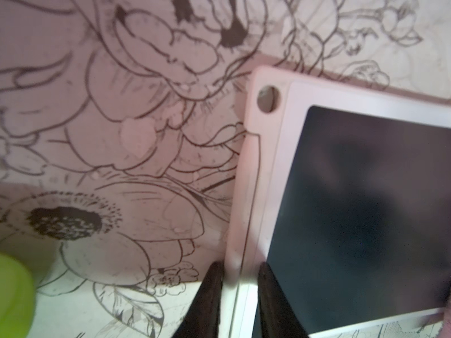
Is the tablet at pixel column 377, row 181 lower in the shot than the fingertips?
no
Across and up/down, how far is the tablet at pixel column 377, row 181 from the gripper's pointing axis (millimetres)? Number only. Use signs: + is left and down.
[-63, -42]
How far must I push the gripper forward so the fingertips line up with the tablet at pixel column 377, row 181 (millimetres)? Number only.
13
